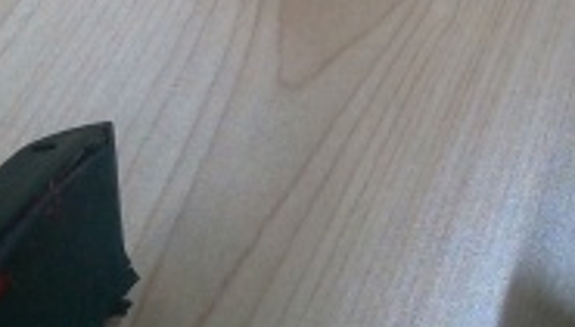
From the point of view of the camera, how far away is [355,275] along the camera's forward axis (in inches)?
4.30

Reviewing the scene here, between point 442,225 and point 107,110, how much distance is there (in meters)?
0.062

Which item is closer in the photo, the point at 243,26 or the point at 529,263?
the point at 529,263

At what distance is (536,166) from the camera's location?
120 millimetres

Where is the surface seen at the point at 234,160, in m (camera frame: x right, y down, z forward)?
(-0.009, -0.001, 0.118)

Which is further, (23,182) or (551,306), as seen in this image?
(551,306)

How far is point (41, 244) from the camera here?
0.236ft

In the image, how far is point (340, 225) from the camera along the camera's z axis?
0.371ft

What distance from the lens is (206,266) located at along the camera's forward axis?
0.357ft

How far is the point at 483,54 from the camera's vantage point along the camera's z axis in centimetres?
13.2

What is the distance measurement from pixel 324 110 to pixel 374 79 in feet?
0.040

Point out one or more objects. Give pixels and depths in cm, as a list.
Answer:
- pale woodgrain tabletop (442,82): 12.8 cm

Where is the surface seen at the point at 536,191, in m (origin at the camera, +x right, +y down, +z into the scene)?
(0.044, 0.005, 0.118)

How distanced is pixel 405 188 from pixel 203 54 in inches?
1.79

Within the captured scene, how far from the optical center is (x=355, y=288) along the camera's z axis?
0.355 ft

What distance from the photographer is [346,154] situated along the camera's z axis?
4.71 inches

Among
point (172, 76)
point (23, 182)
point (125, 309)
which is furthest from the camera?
point (172, 76)
